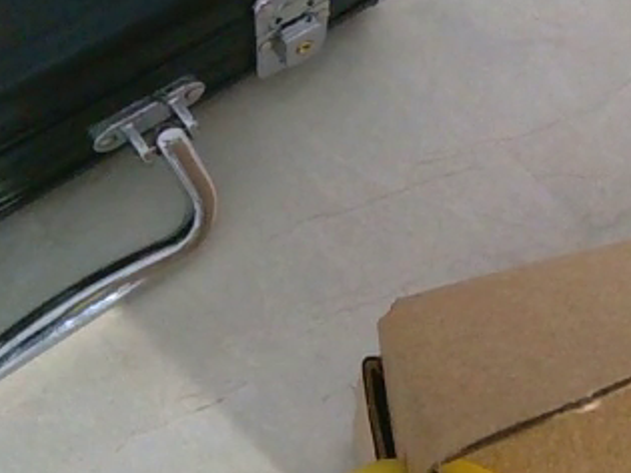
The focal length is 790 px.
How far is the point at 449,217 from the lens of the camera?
10.13 inches

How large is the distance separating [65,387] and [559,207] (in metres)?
0.165

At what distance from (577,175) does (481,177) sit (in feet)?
0.114

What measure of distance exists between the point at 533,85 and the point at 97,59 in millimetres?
152

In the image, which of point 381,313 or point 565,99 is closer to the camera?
point 381,313

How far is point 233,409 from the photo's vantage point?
235mm

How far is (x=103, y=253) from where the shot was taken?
0.248 m

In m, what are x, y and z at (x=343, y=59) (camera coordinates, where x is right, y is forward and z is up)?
(0.010, 0.275, 0.062)

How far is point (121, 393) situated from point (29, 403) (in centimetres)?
2.5

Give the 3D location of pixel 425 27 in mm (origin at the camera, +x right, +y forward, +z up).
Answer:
(40, 281, 76)

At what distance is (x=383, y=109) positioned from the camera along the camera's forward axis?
10.60 inches

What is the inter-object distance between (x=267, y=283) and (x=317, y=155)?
0.153 feet

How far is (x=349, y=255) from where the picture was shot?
0.252m

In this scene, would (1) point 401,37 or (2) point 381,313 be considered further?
(1) point 401,37

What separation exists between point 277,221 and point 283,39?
5.7 cm

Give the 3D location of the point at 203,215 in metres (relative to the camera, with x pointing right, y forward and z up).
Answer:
(-0.033, 0.240, 0.006)

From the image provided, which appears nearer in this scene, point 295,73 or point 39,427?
point 39,427

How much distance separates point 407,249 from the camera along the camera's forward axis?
0.831 feet

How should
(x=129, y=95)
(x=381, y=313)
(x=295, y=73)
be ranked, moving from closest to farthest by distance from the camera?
(x=129, y=95), (x=381, y=313), (x=295, y=73)

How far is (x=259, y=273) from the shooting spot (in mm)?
249

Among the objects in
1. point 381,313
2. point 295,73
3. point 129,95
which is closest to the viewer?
point 129,95

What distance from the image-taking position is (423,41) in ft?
0.916

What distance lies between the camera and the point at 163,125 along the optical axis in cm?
23.2
